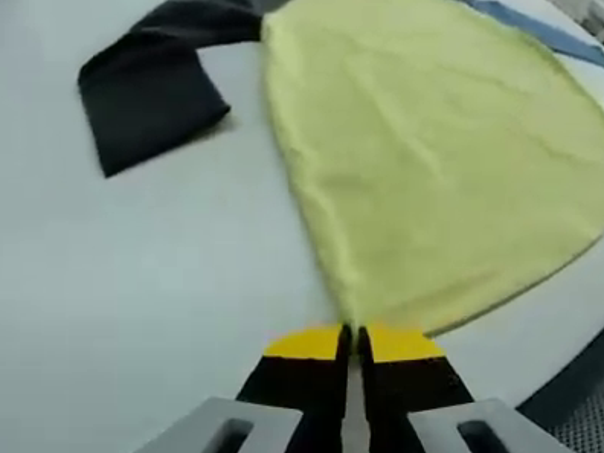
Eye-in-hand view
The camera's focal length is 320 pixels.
more remote of the point at <199, 433> and the point at <304, 174>	the point at <304, 174>
the point at <217, 3> z-depth	24.3 centimetres
the point at <452, 336> z-depth	12.6 centimetres
the point at <385, 217> distance from lens	15.4 centimetres
farther from viewpoint the point at <453, 356> vs the point at <302, 134>	the point at <302, 134>
the point at <302, 134> → the point at <453, 356> length	14.0 centimetres
